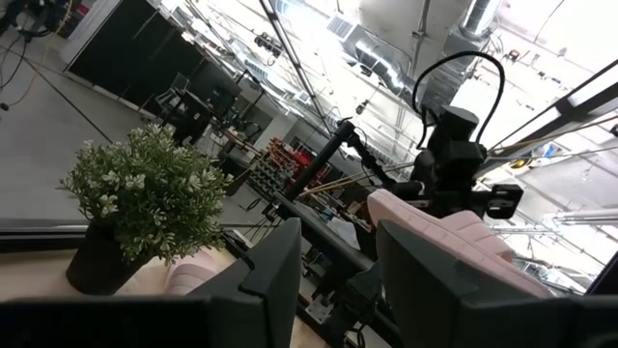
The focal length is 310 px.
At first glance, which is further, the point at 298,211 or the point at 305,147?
the point at 305,147

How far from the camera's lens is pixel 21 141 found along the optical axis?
220.1 cm

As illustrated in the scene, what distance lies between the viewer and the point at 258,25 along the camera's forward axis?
14.835 ft

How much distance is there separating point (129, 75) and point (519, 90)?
14.547 feet

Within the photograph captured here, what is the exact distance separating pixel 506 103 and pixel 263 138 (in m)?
3.180

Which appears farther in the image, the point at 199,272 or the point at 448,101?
the point at 448,101

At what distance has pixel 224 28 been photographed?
176.61 inches

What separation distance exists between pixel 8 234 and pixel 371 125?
4.593 meters

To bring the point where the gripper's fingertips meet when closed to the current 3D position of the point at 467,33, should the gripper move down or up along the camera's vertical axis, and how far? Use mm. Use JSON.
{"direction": "up", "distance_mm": 1057}

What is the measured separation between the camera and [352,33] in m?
3.442

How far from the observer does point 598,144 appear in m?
2.867

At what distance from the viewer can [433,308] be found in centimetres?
6.7

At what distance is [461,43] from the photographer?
2.329 meters

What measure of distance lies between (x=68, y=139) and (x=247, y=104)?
8.101 ft

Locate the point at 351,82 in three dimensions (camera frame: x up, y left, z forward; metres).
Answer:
(1.380, -0.588, 4.563)

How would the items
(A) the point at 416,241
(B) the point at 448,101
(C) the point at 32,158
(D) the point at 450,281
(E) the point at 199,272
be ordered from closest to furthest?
(D) the point at 450,281, (A) the point at 416,241, (E) the point at 199,272, (C) the point at 32,158, (B) the point at 448,101

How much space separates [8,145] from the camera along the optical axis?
206.0 centimetres

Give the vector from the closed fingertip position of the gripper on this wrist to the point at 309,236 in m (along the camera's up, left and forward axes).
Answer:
(-0.216, 0.019, 1.138)

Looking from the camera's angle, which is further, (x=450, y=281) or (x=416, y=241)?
(x=416, y=241)

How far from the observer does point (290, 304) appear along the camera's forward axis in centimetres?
8.0

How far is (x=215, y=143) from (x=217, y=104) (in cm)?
57.2

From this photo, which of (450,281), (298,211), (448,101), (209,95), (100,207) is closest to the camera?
(450,281)

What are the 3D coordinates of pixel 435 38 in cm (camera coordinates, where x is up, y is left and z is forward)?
(129.1, -115.5, 288.6)

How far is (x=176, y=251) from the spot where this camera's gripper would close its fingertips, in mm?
309

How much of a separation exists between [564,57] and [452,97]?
2.901 ft

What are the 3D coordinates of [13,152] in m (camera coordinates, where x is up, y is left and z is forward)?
(0.164, 1.959, 2.029)

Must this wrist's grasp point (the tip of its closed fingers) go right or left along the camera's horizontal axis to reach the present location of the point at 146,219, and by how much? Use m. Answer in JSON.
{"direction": "left", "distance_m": 0.193}
